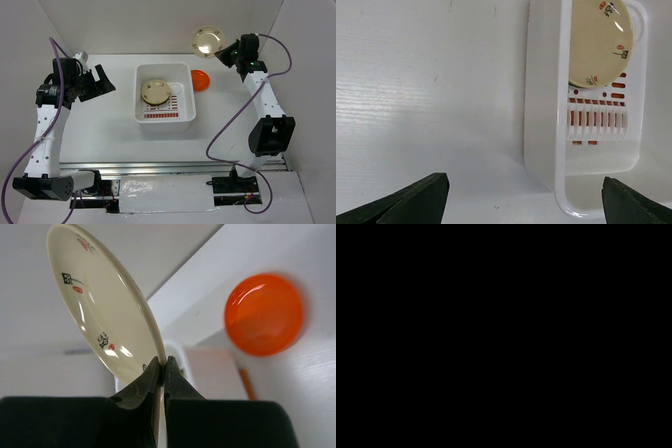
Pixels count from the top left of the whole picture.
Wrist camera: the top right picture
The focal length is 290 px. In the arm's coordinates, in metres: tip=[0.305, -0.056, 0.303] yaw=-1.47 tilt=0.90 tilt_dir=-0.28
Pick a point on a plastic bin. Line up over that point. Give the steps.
Plastic bin: pixel (546, 81)
Going straight down, the gripper lands at: (445, 148)
Offset right in the image ≈ 0.097 m
Offset up in the image ≈ 0.084 m
Image right, in the arm's axes = (cos(yaw), sin(yaw)) = (cos(-1.47), sin(-1.47)) = (0.101, -0.995)
Image up, in the arm's axes = (-sin(yaw), cos(yaw)) = (0.995, 0.101)
Move = offset right × image right + offset up × image up = 0.097 × (0.101, -0.995) + 0.084 × (0.995, 0.101) = (0.093, -0.088) m
New position = tip + move = (0.305, -0.056) + (0.093, -0.088) = (0.398, -0.144) m
Length of the move = √(0.093² + (-0.088)²) = 0.128 m
Lined up already (within 0.02 m)? 0.128 ≥ 0.02, so no
